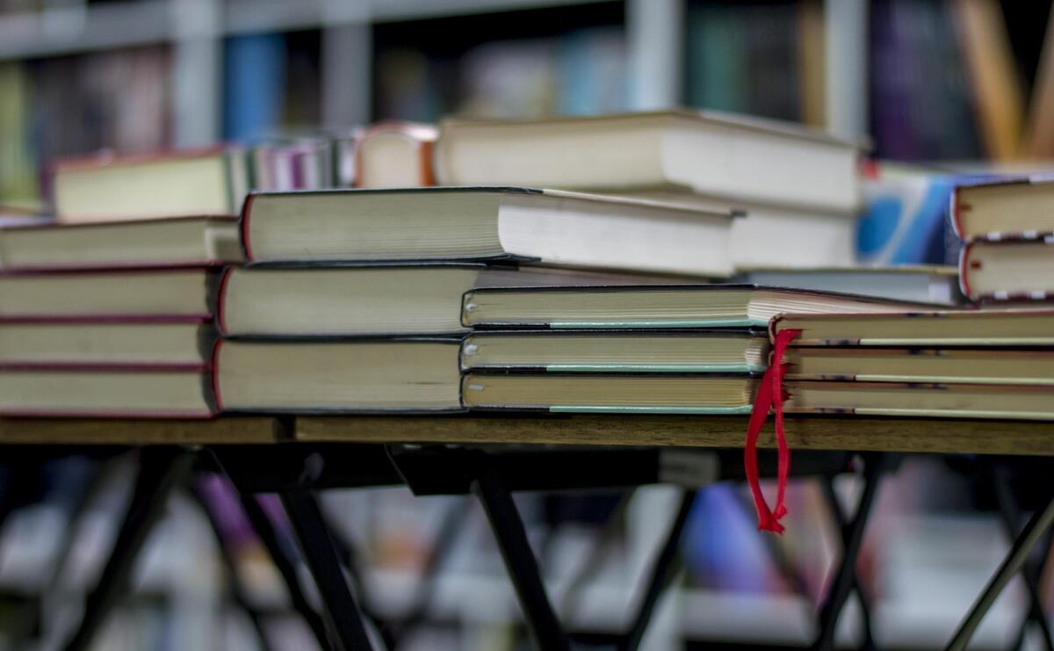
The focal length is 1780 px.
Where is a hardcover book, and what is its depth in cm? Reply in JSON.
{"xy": [486, 229], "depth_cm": 88.6}
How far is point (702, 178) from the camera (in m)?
1.014
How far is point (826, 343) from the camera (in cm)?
82.9
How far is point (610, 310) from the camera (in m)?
0.859
